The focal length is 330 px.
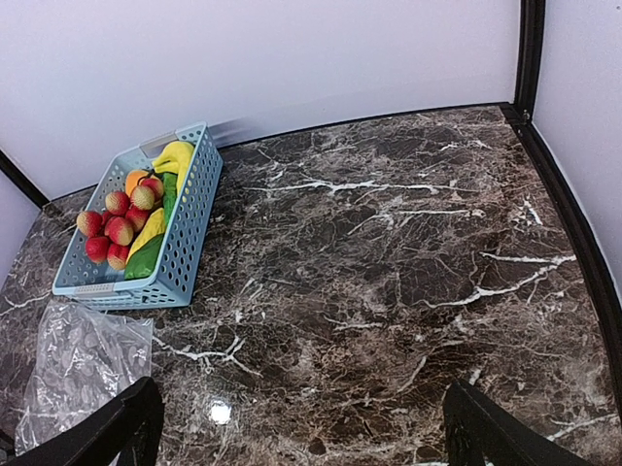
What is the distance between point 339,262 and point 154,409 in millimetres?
299

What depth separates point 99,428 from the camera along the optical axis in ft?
0.200

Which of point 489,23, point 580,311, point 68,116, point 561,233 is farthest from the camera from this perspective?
point 68,116

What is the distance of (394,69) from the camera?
46.6cm

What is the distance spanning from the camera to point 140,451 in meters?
0.077

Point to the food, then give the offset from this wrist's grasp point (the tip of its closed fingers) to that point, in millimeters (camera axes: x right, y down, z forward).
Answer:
[130, 218], offset (-242, -73, 335)

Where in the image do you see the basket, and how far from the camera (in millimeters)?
(189, 223), 416 millimeters

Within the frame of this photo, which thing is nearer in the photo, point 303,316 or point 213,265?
point 303,316

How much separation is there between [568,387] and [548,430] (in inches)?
1.73

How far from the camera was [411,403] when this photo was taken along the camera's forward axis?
26.1 cm

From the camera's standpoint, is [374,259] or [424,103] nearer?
[374,259]

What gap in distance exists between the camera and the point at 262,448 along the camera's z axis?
0.887 feet

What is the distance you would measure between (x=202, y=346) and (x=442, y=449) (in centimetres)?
27.4

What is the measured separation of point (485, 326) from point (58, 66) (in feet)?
2.568

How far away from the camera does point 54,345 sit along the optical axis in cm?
41.9

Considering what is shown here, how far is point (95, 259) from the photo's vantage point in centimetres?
42.0

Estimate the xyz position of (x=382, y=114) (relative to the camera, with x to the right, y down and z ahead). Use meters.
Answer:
(0.137, -0.204, 0.532)

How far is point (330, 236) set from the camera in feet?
1.307

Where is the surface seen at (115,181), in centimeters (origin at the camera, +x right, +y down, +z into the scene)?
(-33.6, -9.5, 53.1)
